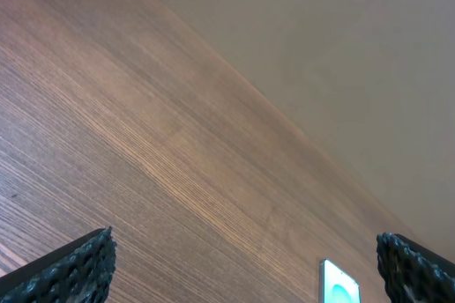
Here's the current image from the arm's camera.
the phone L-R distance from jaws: 11.0 centimetres right
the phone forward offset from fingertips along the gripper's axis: 17.5 centimetres
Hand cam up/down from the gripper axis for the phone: Down
